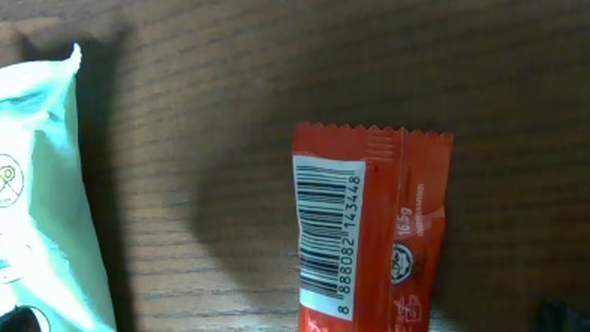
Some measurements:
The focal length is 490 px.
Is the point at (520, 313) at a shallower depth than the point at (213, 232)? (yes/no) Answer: yes
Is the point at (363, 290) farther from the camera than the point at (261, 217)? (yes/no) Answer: no
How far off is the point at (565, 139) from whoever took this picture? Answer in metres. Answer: ~0.096 meters
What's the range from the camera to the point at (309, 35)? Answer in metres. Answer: ~0.114 meters
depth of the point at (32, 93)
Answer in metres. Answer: ~0.125 meters
